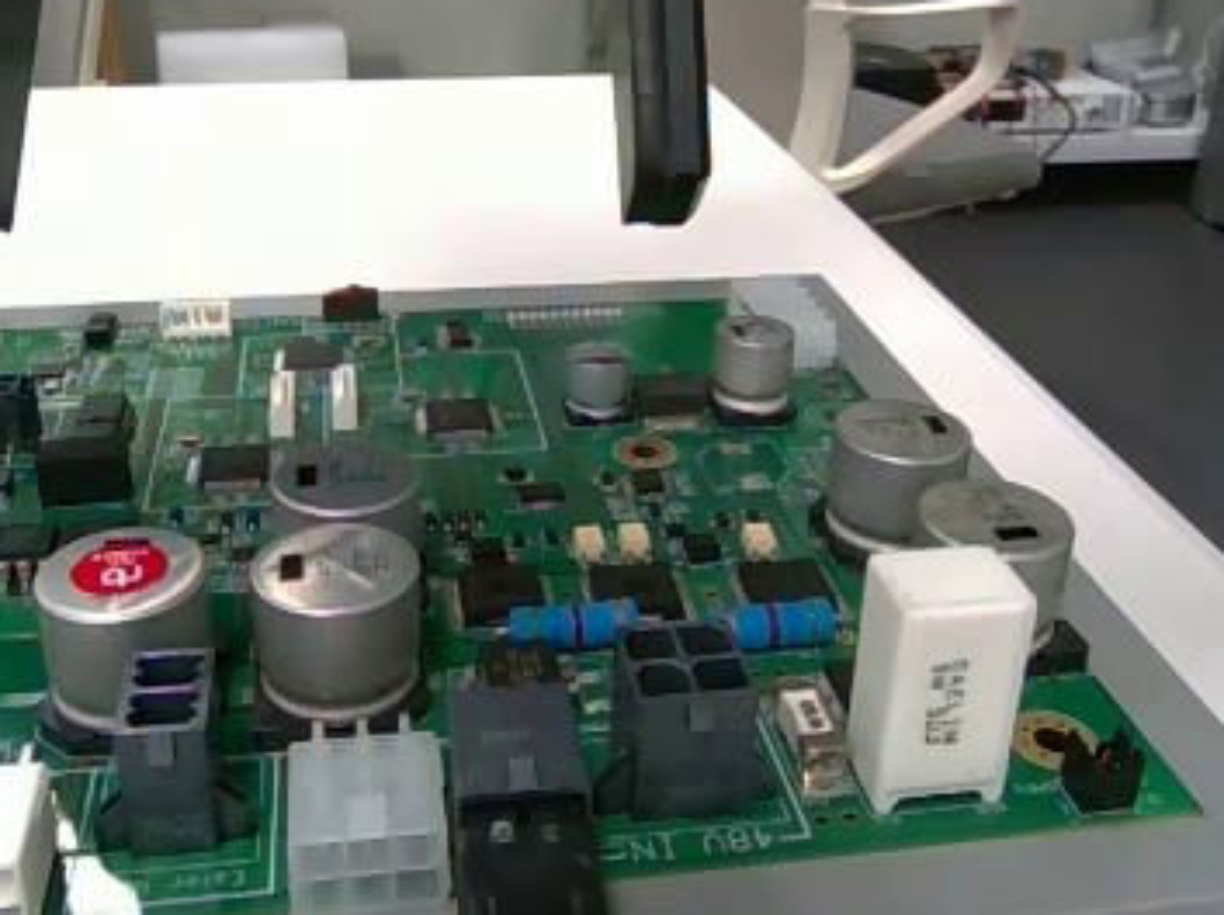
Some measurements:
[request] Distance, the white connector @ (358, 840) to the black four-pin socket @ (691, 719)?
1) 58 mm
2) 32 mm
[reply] 2) 32 mm
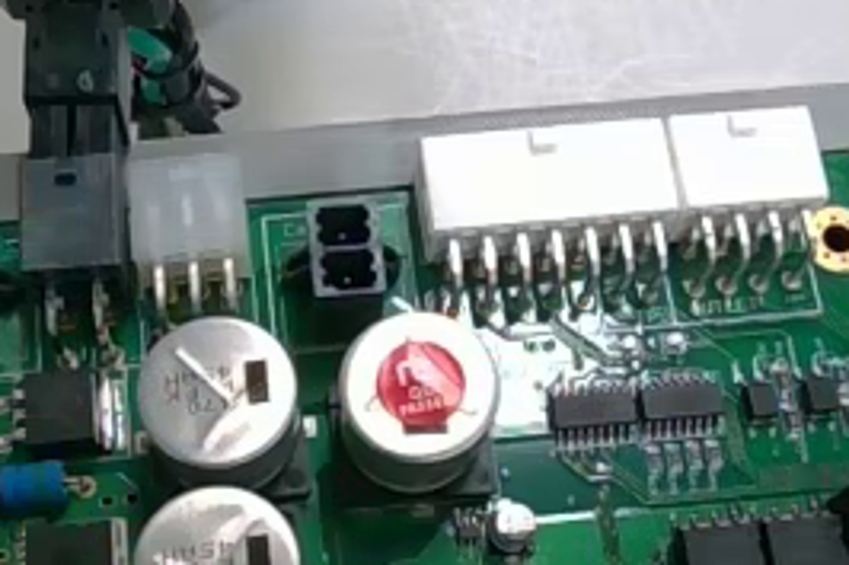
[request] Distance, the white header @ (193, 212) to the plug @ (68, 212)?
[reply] 15 mm
